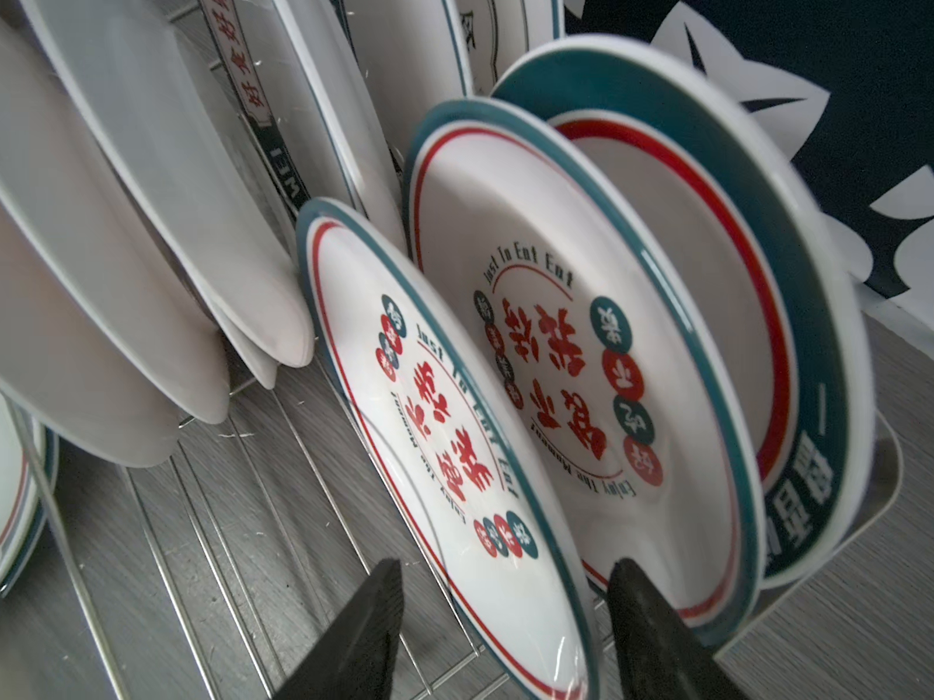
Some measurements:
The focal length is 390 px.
Relative to the dish rack @ (181, 470), is the camera's pointing error a rightward one?

Yes.

Would tapping the dish rack @ (181, 470) from the left move it closer to the middle of the image?

Yes.

